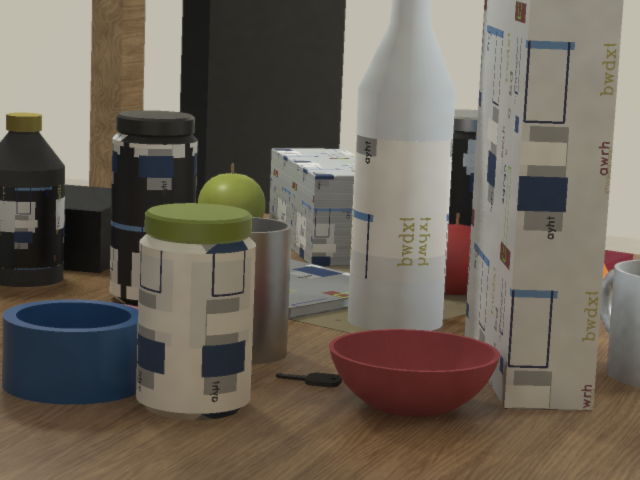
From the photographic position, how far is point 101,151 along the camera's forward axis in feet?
13.833

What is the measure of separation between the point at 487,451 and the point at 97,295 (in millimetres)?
479

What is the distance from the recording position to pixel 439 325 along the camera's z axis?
4.339 feet

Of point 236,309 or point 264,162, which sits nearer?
point 236,309

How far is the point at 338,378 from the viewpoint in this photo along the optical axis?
115.2 centimetres

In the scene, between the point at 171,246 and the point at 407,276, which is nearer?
the point at 171,246

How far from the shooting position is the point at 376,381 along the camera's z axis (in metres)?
1.053

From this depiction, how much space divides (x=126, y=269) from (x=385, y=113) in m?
0.250

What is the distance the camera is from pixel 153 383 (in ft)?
3.444

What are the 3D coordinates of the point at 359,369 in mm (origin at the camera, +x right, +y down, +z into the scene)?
(25, 82, 1057)

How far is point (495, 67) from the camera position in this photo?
1.183 m

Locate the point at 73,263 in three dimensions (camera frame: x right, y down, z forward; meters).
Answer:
(-0.218, 0.021, 1.479)

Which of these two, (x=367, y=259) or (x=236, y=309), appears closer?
(x=236, y=309)

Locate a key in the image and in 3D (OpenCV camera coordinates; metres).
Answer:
[314,379], at (-0.004, 0.096, 1.146)

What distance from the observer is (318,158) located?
1.642 meters

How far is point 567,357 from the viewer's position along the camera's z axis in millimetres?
1101

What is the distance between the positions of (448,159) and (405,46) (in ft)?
0.310

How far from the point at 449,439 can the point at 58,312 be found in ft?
0.957
